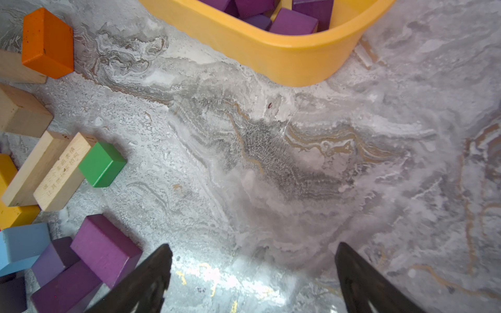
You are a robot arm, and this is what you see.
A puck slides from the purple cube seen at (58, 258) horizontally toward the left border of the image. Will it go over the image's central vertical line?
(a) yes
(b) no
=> (b)
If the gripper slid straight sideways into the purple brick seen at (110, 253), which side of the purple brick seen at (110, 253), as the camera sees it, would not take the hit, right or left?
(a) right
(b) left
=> (b)
